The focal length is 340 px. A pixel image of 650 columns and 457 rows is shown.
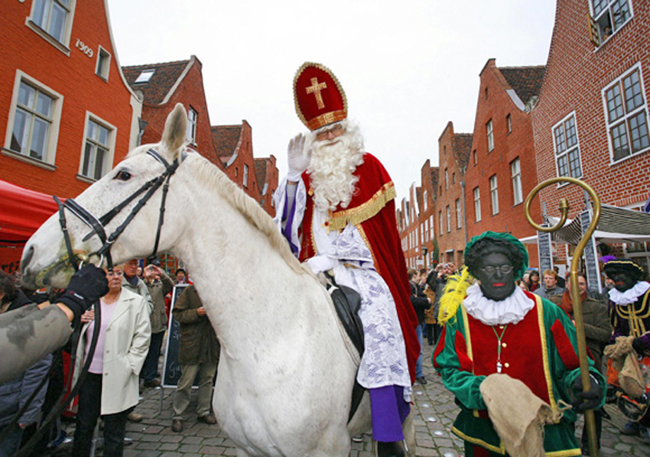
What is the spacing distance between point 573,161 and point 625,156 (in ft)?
8.06

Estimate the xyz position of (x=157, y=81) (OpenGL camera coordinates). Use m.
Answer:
(-8.71, 7.67, -17.56)

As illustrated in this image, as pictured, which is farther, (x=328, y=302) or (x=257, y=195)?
(x=257, y=195)

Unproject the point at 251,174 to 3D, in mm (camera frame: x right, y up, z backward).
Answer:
(-5519, 4075, -25469)

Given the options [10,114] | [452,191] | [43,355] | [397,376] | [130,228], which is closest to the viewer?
[43,355]

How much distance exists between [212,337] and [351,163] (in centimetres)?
384

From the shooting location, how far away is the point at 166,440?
4.33 metres

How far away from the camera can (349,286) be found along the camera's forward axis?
7.74 feet

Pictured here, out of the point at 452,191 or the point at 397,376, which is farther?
the point at 452,191

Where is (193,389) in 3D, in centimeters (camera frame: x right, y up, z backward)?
(-244, -297, -623)

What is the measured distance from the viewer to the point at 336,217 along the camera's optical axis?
8.77 feet

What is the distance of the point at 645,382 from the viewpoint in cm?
398

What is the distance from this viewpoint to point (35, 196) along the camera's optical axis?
3.97 metres

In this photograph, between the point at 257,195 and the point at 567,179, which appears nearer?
the point at 567,179

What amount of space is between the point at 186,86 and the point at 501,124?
1637cm

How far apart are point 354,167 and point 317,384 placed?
1658mm

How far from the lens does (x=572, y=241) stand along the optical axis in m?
8.25

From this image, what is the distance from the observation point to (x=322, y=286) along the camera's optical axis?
2305 millimetres

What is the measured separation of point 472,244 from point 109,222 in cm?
225

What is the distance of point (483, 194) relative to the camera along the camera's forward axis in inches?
776

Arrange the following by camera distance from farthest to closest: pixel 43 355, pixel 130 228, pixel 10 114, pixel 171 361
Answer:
pixel 10 114, pixel 171 361, pixel 130 228, pixel 43 355

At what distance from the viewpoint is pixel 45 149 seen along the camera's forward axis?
9.59 metres

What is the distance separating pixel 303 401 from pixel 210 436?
3537mm
